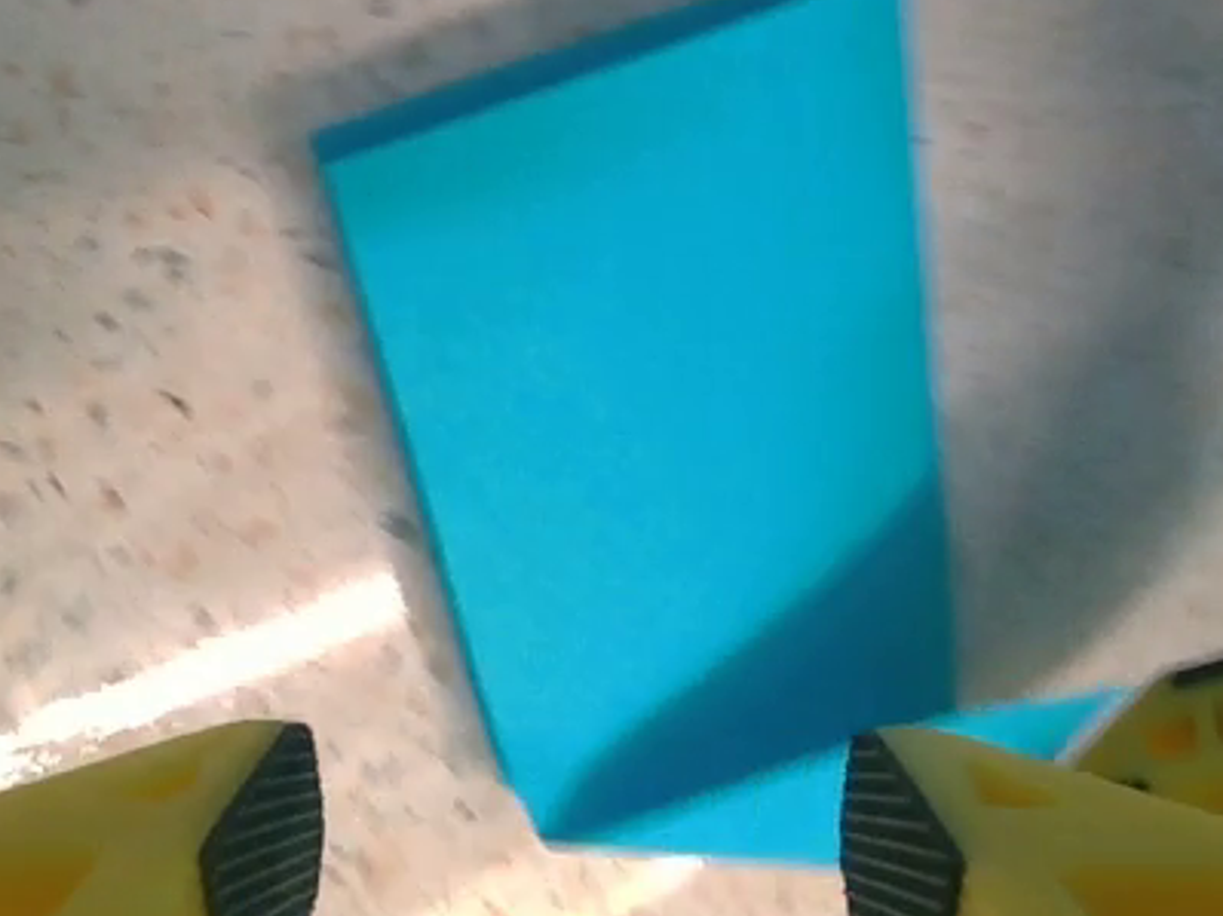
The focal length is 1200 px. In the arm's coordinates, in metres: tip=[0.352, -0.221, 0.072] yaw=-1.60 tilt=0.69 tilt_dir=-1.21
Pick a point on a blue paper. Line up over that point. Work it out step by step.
Blue paper: pixel (636, 258)
Going straight down, the gripper lands at: (266, 537)
Gap right in the picture: about 0.050 m
Gap up in the picture: about 0.030 m
Picture right, in the arm's axes = (cos(yaw), sin(yaw)) = (cos(-1.60), sin(-1.60)) = (-0.029, -1.000)
Picture up, in the arm's axes = (-sin(yaw), cos(yaw)) = (1.000, -0.029)
Move = gap right * picture right + gap up * picture up = 0.050 * (-0.029, -1.000) + 0.030 * (1.000, -0.029) = (0.029, -0.051) m
New position = tip + move = (0.352, -0.221) + (0.029, -0.051) = (0.381, -0.272) m
Distance to move = sqrt(0.029^2 + (-0.051)^2) = 0.059 m
Lined up already (within 0.02 m)? 0.059 >= 0.02, so no
